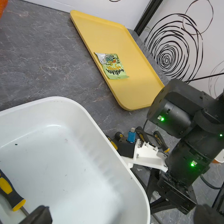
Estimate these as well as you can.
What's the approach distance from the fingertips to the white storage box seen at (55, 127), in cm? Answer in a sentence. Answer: In the gripper's forward direction, the gap from the tips to the white storage box seen at (55, 127) measures 19.3 cm.
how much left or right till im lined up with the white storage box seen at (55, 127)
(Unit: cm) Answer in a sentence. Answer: Measured sideways from the fingers, the position of the white storage box seen at (55, 127) is 12.4 cm to the left.
